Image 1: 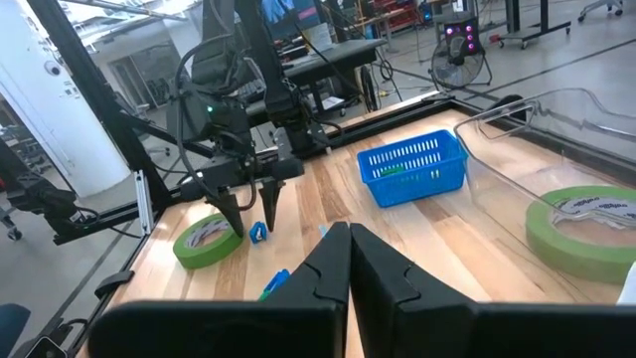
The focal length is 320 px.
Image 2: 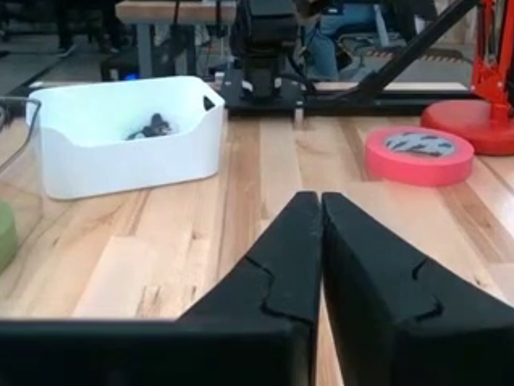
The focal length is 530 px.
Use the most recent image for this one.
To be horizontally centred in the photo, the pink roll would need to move left.
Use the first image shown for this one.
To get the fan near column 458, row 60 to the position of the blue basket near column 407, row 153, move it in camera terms 135.2 cm to the left, 123.8 cm down and 286.1 cm back.
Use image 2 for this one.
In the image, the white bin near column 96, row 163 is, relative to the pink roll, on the left.
